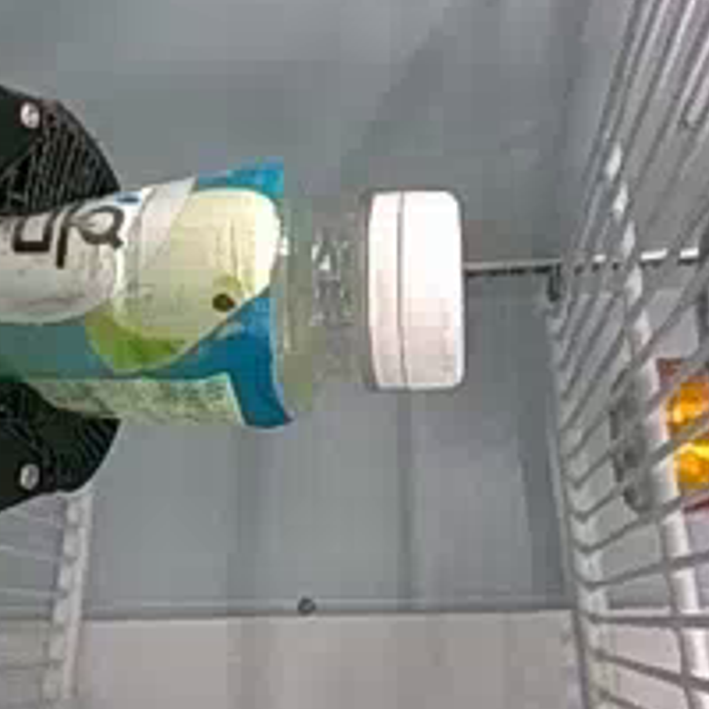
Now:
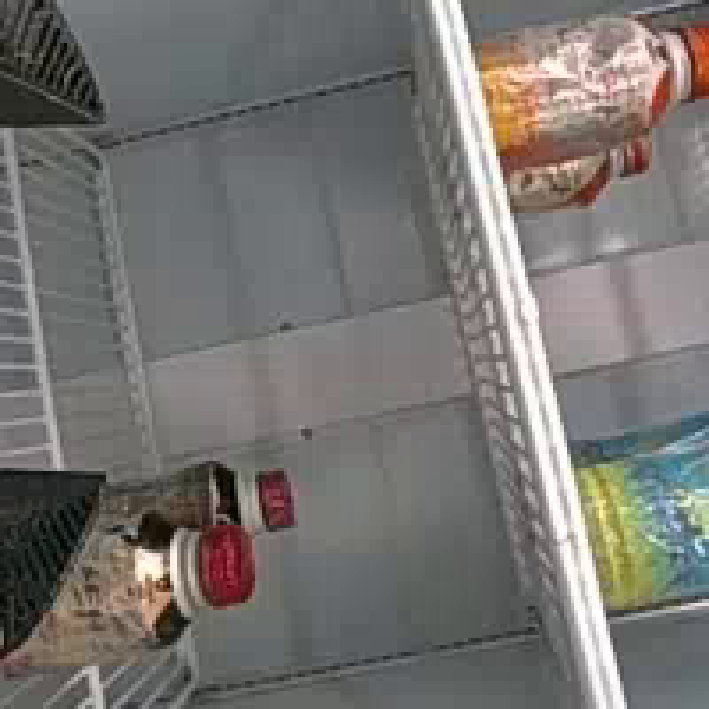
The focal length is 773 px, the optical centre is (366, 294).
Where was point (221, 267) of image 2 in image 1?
[232, 492]
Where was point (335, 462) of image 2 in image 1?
out of view
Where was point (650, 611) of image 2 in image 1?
out of view
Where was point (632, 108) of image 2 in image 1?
out of view
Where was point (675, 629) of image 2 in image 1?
out of view
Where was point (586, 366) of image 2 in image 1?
out of view
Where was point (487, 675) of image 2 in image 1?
out of view
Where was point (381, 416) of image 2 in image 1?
out of view
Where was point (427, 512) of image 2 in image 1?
out of view
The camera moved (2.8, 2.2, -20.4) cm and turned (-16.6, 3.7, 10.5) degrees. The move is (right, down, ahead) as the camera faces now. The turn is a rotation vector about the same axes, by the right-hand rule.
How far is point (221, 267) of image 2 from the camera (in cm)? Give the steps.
In image 1: (232, 492)
Lens distortion: small
Without the rotation = (232, 492) rotated by (16.6, -3.7, -10.5) degrees = (203, 291)
Parallax in y = 291 - 267 = 24 px
Pixels from centre = 291 - 294 = -3 px
Depth = (focal length × move down - pixels from centre × move ahead) / parallax = (773 × 2.2 - (-3) × (-20.4)) / 24 = (1700.6 - 61.2) / 24 = 1639.4 / 24 = 68.3 cm
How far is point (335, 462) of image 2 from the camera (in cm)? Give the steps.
In image 1: out of view, so can't triangulate
Depth by eye ≈ 64.3 cm
